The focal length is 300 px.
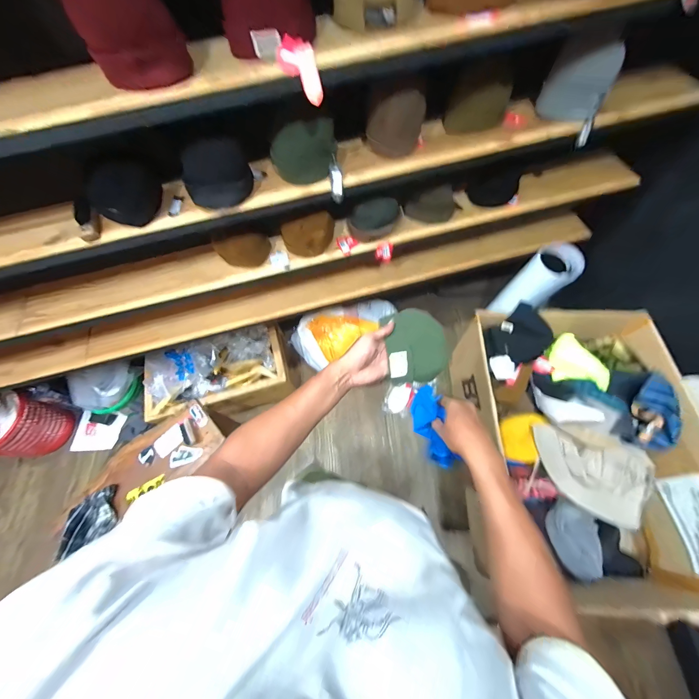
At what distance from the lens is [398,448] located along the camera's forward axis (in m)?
1.474

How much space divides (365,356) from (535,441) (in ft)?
1.960

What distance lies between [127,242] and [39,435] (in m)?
1.410

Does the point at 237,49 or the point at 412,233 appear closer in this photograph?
the point at 237,49

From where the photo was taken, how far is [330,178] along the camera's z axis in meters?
0.691

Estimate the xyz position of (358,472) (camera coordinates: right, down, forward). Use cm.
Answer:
(4.3, 60.9, 147.4)

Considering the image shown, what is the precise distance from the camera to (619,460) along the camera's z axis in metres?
0.717

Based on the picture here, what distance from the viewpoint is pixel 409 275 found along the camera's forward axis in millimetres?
1168

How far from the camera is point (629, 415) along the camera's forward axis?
2.666ft

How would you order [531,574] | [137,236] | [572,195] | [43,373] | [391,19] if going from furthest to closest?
[43,373]
[572,195]
[137,236]
[391,19]
[531,574]

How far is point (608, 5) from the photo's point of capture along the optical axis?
53.5 centimetres

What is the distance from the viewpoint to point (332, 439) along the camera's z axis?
1.514 metres

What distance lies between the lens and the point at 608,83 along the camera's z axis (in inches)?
26.41

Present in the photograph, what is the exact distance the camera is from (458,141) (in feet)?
2.425

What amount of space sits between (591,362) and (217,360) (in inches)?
57.03

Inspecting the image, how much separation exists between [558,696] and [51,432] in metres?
2.096

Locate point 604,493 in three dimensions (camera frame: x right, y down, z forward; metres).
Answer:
(0.636, 0.359, 0.742)

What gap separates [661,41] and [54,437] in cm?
271.7

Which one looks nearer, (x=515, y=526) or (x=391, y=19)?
(x=515, y=526)

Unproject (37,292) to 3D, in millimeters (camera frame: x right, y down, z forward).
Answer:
(-995, -181, 947)

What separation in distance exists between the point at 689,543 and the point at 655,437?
257mm

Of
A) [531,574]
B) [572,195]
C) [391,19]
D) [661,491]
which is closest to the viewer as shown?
[531,574]

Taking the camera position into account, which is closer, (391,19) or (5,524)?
(391,19)
